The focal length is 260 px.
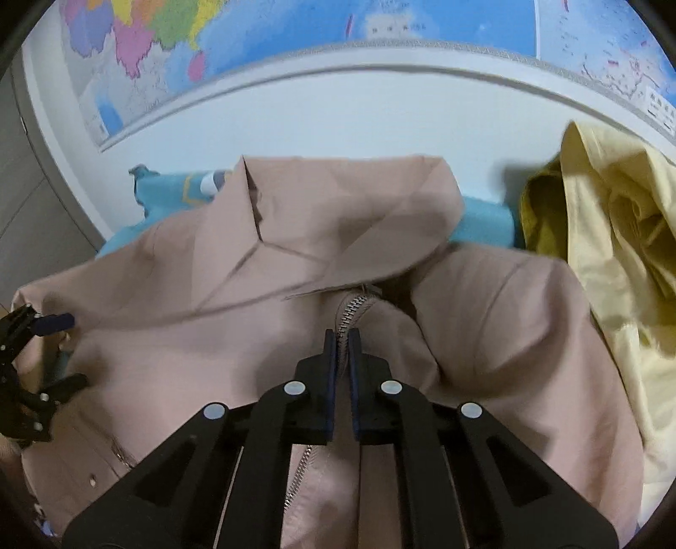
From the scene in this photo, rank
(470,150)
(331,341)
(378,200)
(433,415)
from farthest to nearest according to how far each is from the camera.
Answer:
(378,200)
(470,150)
(331,341)
(433,415)

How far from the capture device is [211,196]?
0.286 metres

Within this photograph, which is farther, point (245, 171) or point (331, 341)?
point (245, 171)

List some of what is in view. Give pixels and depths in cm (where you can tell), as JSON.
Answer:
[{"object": "crumpled yellow garment", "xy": [609, 236]}, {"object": "coloured map", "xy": [295, 30]}, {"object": "collar", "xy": [338, 220], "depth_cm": 19.3}]

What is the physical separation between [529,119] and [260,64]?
0.204 m

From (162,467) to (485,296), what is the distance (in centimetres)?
13.5

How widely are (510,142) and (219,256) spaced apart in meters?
0.227

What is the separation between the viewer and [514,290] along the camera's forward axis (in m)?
0.095

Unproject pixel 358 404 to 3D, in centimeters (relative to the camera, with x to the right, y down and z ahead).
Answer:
(0.6, 3.8, 7.2)

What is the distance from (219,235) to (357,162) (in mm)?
125

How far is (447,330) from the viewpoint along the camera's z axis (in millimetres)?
117

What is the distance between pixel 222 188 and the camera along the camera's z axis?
20.4 cm

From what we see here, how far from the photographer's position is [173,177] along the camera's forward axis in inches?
12.25

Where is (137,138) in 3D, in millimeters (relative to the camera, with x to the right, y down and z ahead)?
(-331, -233, 286)

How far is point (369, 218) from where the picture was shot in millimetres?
186

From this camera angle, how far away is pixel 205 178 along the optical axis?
0.278 meters

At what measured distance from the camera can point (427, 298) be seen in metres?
0.135

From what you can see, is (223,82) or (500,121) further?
(223,82)
